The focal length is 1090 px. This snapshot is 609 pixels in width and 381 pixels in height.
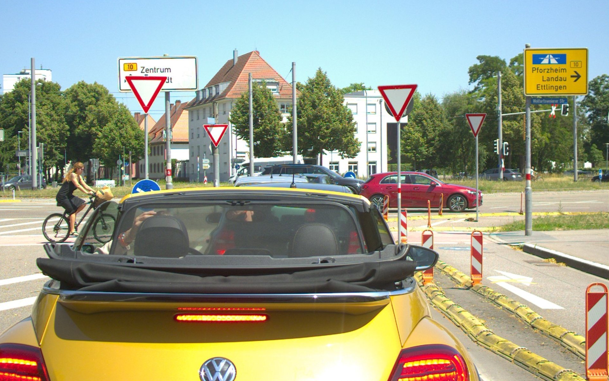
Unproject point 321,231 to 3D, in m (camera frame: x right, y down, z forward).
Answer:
(0.07, 0.17, 4.64)

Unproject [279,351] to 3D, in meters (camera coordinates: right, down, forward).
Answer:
(-0.08, 0.50, 3.42)

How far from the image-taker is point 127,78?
81.9ft

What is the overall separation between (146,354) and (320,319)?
560 mm

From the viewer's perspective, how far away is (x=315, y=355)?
3.43 metres

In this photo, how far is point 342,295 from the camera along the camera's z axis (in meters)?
3.66

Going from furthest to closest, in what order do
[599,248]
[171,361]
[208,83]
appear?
[208,83] > [599,248] > [171,361]

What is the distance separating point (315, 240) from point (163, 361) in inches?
54.3

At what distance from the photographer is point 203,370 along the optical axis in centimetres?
331

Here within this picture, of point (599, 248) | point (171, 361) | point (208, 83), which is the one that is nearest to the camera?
point (171, 361)

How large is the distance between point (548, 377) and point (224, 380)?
530 centimetres

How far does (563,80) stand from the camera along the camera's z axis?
25584 millimetres

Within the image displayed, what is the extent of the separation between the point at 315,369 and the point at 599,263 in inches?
584

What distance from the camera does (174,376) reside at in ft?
11.0

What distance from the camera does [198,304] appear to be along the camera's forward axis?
361cm

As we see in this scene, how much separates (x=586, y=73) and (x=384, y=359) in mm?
23227

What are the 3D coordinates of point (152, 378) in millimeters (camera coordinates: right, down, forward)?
(-463, 570, 3332)

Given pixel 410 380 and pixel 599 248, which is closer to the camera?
pixel 410 380

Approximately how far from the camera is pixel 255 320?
10.8ft

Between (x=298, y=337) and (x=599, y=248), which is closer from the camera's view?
(x=298, y=337)

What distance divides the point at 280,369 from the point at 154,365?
385 millimetres

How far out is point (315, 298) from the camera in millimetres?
3610

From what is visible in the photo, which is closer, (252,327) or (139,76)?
(252,327)
